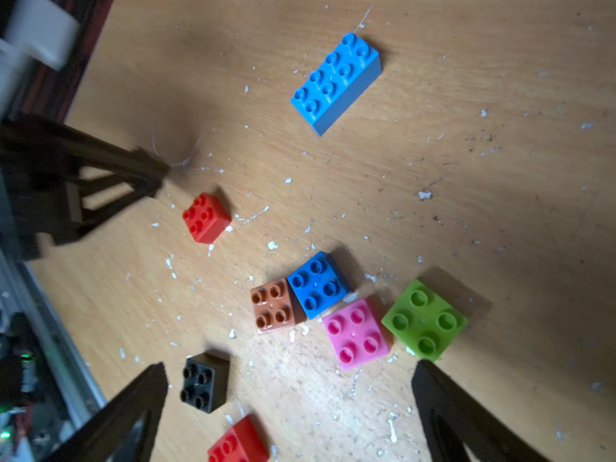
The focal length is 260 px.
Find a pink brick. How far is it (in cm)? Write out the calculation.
Location: (356, 333)
Edges: (331, 344), (379, 324)
Size in the image = sqrt((379 - 331)^2 + (344 - 324)^2) = 52 px
True size: about 3.1 cm
Depth = focal length * true size / size in the image = 260 * 3.1 / 52 = 15.5 cm
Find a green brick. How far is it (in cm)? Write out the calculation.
Location: (424, 319)
Edges: (404, 344), (443, 298)
Size in the image = sqrt((443 - 404)^2 + (344 - 298)^2) = 60 px
True size: about 3.1 cm
Depth = focal length * true size / size in the image = 260 * 3.1 / 60 = 13.4 cm
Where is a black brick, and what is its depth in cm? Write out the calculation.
Location: (205, 384)
Edges: (183, 379), (227, 385)
Size in the image = sqrt((227 - 183)^2 + (385 - 379)^2) = 44 px
True size: about 3.6 cm
Depth = focal length * true size / size in the image = 260 * 3.6 / 44 = 21.3 cm
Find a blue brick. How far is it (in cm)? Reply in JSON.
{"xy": [319, 284], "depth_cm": 17.3}
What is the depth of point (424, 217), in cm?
16.7
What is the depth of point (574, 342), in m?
0.13
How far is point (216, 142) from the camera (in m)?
0.27
